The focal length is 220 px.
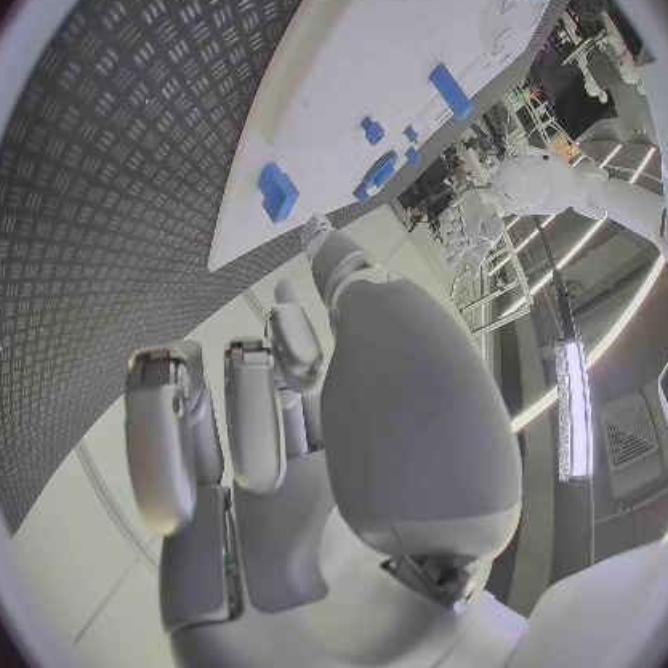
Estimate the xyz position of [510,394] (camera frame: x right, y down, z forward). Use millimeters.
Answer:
(2158, 628, 2089)

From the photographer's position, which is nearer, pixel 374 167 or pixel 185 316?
pixel 185 316

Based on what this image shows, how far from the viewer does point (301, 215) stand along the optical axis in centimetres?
24.0

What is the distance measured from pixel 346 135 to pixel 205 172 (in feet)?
0.321

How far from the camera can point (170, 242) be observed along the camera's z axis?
110 millimetres

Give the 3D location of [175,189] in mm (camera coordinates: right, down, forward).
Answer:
(-82, -58, 83)

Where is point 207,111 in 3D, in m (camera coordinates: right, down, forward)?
(-0.055, -0.074, 0.063)

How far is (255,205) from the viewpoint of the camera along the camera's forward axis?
0.484ft

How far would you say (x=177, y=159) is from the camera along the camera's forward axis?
71 millimetres

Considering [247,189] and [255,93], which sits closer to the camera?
[255,93]

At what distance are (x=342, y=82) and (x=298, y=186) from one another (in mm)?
102

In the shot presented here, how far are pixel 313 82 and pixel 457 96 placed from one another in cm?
11.9

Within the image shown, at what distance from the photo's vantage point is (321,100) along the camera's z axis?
0.272ft

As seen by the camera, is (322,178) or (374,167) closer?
(322,178)

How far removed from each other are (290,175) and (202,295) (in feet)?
0.451

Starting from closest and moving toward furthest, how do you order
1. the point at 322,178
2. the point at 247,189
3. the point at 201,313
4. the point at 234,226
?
the point at 247,189
the point at 234,226
the point at 322,178
the point at 201,313

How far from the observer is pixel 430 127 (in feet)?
0.827

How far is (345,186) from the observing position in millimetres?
262

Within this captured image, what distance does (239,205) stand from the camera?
0.131m

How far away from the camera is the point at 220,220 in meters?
0.129

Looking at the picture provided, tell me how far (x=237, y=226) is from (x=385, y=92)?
135 mm

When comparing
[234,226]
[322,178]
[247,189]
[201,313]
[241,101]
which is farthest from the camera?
[201,313]

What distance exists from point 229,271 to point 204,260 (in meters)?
0.059
